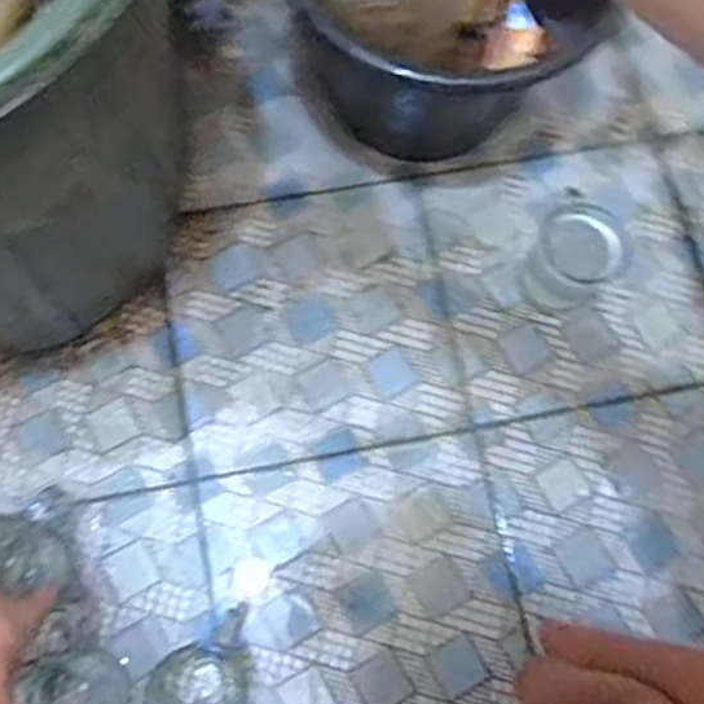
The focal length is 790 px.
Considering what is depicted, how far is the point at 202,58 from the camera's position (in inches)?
29.47

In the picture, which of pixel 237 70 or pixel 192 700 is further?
pixel 237 70

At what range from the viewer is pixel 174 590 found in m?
0.642

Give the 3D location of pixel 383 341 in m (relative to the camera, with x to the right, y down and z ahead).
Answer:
(0.028, -0.010, 0.714)

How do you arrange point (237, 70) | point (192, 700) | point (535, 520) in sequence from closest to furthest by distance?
point (192, 700) → point (535, 520) → point (237, 70)

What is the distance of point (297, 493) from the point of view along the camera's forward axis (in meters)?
0.669

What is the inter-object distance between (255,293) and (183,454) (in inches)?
6.27

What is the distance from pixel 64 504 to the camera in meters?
0.644

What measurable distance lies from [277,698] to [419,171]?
48.6cm

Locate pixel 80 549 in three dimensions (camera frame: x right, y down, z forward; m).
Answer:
(-0.224, 0.163, 0.641)

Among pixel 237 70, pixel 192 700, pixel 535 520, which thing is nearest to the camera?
pixel 192 700

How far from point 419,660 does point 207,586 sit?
182mm

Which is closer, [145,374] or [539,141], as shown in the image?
[145,374]

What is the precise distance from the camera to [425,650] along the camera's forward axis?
0.643 metres

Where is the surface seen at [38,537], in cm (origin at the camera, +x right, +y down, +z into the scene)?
(-22.7, 13.4, 55.9)

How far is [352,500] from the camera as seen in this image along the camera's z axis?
2.205ft

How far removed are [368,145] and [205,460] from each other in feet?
1.111

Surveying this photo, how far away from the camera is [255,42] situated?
30.38 inches

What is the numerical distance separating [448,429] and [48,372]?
0.359m

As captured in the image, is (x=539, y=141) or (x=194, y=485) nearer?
(x=194, y=485)

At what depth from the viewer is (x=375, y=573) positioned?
0.659m

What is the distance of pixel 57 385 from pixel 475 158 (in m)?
0.446

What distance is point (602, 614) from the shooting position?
0.659 m
